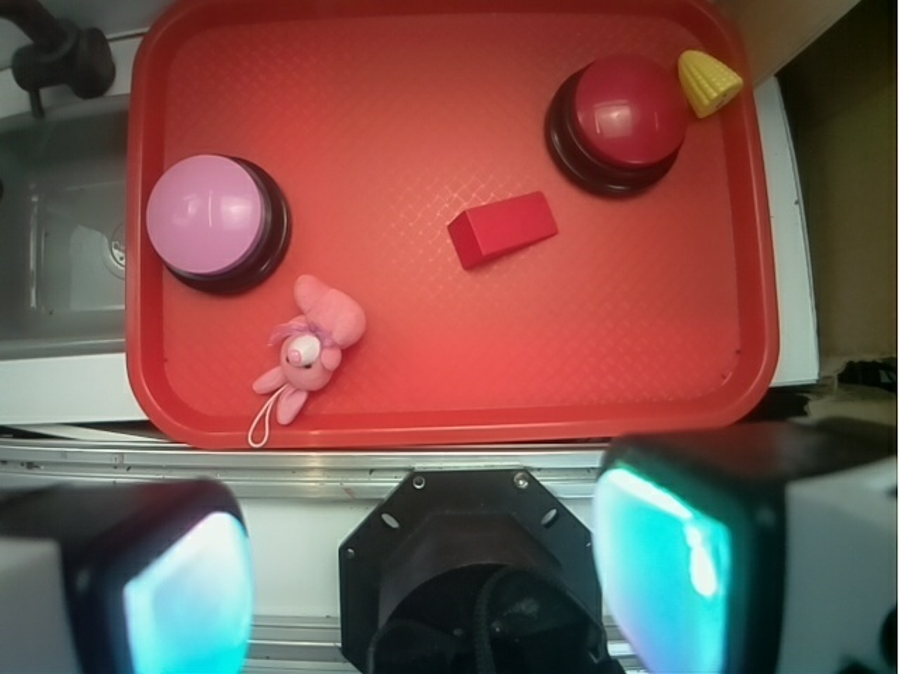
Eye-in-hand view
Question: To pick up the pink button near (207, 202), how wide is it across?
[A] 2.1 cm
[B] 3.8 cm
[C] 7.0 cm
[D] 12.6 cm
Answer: [C]

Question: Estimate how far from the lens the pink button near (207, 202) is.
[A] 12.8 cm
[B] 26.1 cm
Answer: [B]

